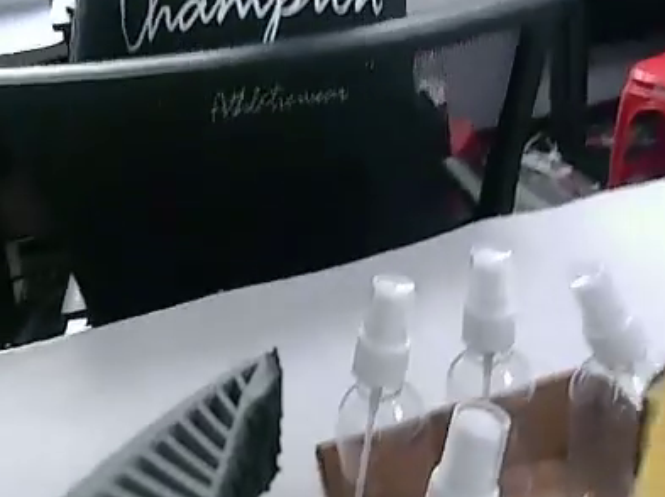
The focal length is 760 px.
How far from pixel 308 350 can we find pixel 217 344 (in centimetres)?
6.9

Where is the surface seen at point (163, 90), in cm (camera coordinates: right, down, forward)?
(-12.3, -11.5, 54.9)

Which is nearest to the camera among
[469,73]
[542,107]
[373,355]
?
[373,355]

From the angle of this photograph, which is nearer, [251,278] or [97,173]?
[97,173]

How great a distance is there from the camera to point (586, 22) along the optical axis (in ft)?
6.93

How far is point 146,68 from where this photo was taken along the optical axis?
0.54 metres

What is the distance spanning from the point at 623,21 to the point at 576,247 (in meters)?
1.80

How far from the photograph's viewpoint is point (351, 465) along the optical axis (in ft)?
1.13

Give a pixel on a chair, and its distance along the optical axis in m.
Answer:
(271, 124), 0.599 m

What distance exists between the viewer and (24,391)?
53.8 centimetres

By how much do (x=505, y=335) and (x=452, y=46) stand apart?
0.32 m

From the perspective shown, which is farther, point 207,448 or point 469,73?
point 469,73

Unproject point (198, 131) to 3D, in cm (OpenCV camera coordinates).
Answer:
(-10.4, -9.1, 58.9)

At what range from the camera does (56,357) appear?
56.9 cm

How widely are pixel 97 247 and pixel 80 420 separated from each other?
22.0 cm

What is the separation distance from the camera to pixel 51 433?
0.50 metres

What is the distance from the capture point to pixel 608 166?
2152mm

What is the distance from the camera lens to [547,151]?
237.2 centimetres
